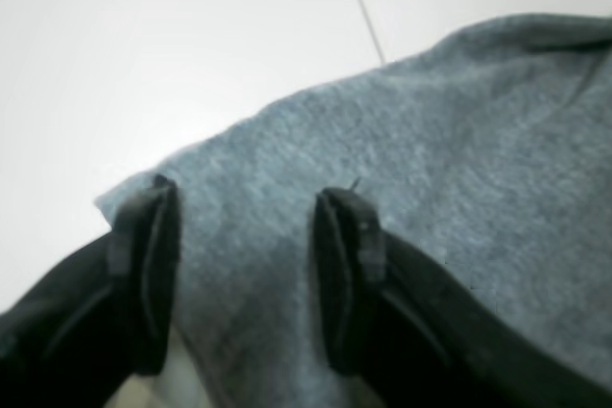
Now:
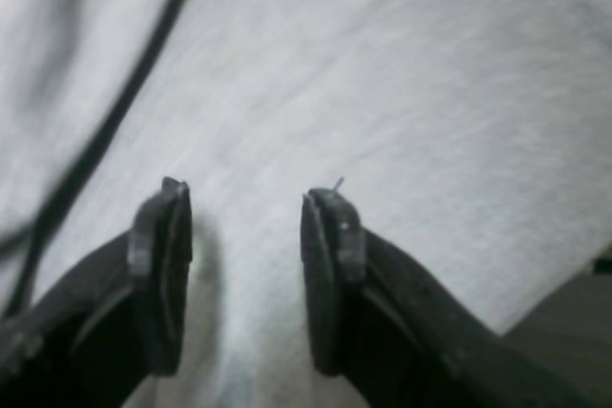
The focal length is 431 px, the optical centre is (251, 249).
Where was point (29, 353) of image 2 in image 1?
on the gripper
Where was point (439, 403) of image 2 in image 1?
on the gripper
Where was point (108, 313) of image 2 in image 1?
on the gripper
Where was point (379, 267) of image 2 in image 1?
on the gripper
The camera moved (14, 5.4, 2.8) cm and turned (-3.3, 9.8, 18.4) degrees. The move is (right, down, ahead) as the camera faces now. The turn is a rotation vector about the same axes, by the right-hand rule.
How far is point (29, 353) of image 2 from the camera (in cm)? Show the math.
In image 1: it moves with the camera, so can't triangulate
Depth ≈ 6.3 cm
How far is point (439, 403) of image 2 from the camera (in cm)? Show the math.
In image 1: it moves with the camera, so can't triangulate
Depth ≈ 6.4 cm
